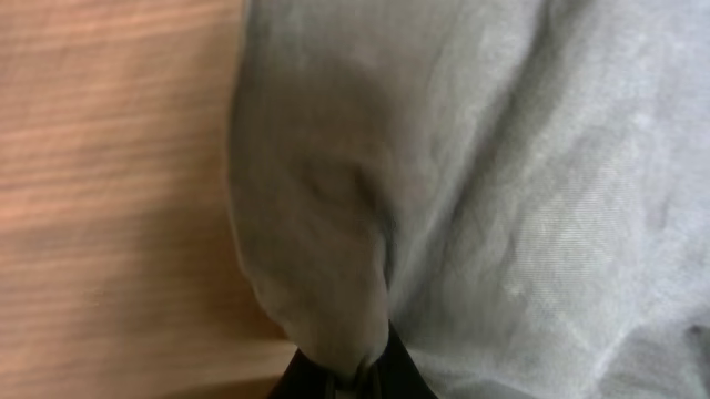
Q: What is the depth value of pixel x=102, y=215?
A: 9.2cm
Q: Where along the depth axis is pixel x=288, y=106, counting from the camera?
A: 9.4cm
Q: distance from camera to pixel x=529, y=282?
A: 10.4cm
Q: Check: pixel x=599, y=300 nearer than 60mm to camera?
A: No
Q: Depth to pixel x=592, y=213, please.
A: 10.3cm
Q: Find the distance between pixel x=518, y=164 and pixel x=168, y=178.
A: 9.4cm
